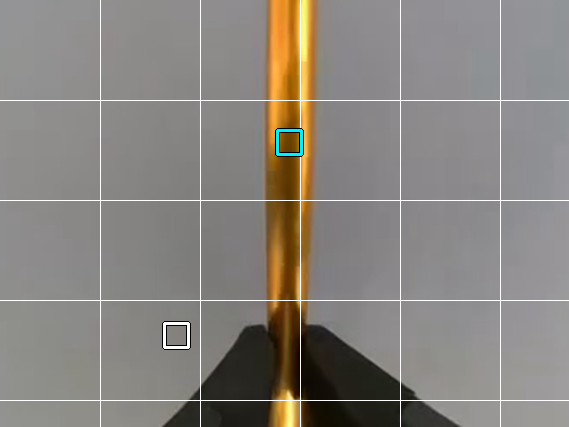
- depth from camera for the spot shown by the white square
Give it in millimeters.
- I'd say 117 mm.
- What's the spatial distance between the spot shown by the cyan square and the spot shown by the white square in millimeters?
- I get 48 mm.
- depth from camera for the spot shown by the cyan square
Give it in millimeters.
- Somewhere near 105 mm.
